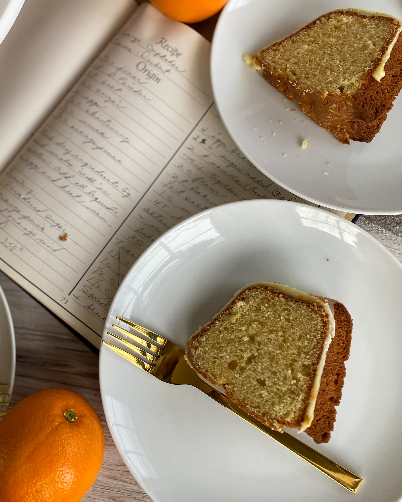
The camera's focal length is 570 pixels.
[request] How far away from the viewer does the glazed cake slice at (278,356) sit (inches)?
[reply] The glazed cake slice at (278,356) sits about 13.0 inches away.
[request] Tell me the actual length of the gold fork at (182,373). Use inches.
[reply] I'd say 7.1 inches.
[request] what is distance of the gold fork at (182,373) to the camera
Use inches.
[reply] Somewhere near 13.9 inches.
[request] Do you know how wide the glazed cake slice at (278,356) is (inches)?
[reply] It measures about 3.1 inches.
